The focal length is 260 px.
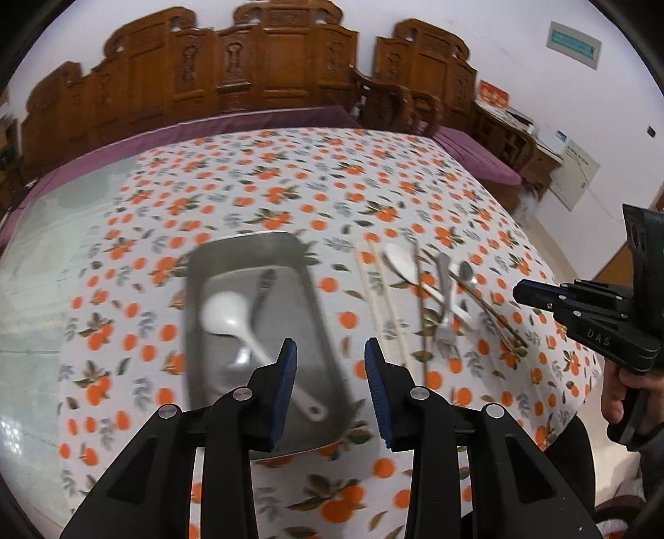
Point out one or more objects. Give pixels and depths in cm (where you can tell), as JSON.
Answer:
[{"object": "white ladle spoon", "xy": [233, 321], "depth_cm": 23.0}, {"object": "metal fork", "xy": [444, 290], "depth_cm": 31.3}, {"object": "grey metal tray", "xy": [195, 290], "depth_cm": 24.2}, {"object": "tablecloth", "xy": [291, 183], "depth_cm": 41.2}, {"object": "metal spoon", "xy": [467, 272], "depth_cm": 33.0}, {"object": "glass-topped table", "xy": [50, 232]}]

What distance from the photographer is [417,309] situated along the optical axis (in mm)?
291

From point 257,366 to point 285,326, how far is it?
0.052 m

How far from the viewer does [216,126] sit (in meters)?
0.822

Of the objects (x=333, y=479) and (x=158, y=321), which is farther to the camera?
(x=158, y=321)

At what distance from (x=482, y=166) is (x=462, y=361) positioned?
3.211 feet

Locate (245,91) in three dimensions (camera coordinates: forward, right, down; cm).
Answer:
(89.5, -40.0, -89.2)

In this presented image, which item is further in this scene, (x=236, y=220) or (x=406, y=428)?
(x=236, y=220)

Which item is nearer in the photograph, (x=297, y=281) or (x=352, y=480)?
(x=352, y=480)

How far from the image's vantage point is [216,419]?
0.066 m

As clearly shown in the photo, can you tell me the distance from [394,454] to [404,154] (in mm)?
613

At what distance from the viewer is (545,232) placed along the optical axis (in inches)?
52.08

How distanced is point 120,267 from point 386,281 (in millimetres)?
365

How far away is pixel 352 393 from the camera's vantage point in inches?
8.88

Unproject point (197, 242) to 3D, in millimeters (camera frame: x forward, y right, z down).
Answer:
(308, -181, -54)

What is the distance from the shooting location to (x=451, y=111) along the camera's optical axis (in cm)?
116.8

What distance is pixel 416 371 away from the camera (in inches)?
9.66

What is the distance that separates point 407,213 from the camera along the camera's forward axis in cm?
40.3
